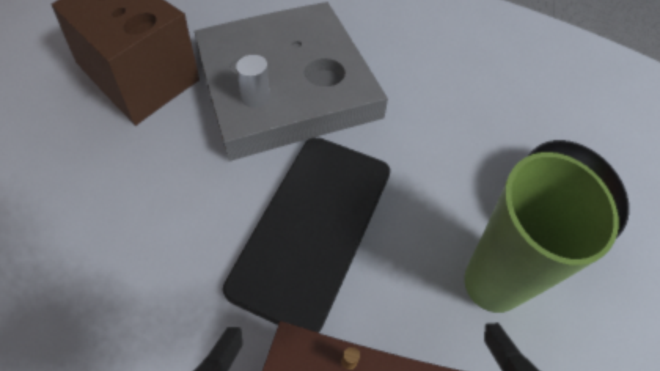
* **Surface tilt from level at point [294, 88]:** 0 deg
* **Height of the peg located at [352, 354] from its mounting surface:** 20 mm
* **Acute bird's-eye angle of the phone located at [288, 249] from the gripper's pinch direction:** 68 deg
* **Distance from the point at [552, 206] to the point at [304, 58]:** 235 mm
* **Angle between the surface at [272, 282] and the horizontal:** 0 deg
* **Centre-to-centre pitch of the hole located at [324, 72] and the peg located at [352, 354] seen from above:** 237 mm
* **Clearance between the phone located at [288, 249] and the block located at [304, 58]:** 4 mm
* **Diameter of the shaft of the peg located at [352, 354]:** 8 mm
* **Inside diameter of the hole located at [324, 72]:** 34 mm
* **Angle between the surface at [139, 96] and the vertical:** 0 deg
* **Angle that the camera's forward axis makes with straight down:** 32 deg
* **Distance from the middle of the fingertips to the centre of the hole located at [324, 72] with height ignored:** 243 mm
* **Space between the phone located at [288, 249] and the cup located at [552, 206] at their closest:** 75 mm
